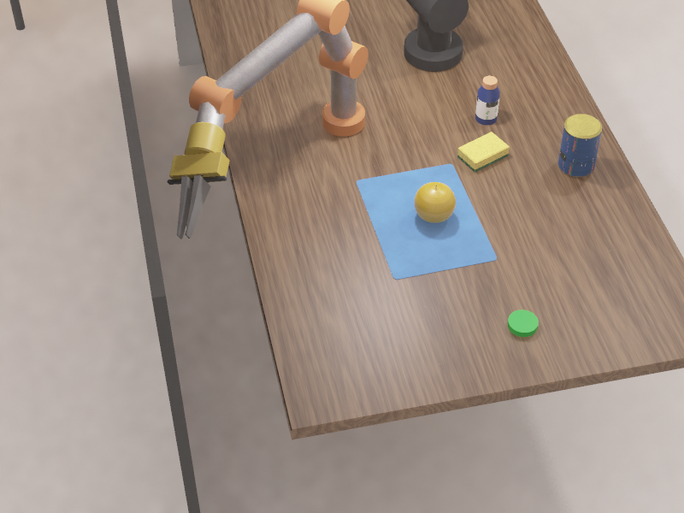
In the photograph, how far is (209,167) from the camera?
2.284 m

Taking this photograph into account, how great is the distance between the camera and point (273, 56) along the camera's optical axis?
91.99 inches

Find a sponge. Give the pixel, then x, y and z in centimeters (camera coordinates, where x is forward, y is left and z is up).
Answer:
(483,151), at (251.8, -28.7, 21.2)

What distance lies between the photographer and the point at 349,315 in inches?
88.66

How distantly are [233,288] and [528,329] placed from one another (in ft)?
3.718

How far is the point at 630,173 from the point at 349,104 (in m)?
0.588

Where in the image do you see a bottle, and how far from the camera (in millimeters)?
(487, 102), 2571 millimeters

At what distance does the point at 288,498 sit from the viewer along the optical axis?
8.982ft

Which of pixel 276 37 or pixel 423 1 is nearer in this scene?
pixel 276 37

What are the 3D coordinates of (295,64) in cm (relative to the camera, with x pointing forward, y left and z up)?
(276.0, 10.4, 42.6)

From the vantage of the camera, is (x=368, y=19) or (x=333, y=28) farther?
(x=368, y=19)

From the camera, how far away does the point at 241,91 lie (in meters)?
2.357

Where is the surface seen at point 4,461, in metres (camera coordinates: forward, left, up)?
(2.807, 0.762, -0.463)

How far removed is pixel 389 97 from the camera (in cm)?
268.1

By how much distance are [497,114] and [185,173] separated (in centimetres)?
70.5

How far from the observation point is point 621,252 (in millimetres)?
2359

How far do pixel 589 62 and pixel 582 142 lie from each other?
1.449 m

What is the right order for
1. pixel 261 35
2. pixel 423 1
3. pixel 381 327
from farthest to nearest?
1. pixel 261 35
2. pixel 423 1
3. pixel 381 327

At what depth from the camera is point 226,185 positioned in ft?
11.261
